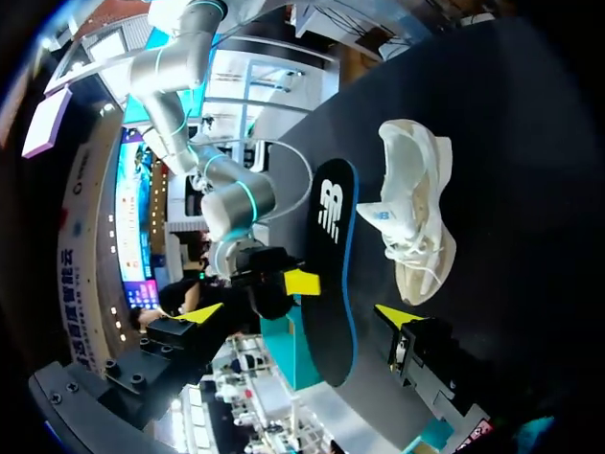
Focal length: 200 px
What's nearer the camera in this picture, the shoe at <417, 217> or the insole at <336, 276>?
the insole

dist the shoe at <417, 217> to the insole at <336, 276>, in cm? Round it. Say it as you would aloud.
thirteen centimetres

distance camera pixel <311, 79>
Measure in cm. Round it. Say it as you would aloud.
two hundred three centimetres

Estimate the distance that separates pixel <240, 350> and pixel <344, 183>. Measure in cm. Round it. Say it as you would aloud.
five hundred forty-five centimetres

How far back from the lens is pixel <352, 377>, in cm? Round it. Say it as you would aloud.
forty-seven centimetres

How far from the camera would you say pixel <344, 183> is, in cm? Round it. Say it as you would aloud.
eighteen centimetres

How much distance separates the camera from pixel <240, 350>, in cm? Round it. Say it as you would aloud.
four hundred thirty centimetres

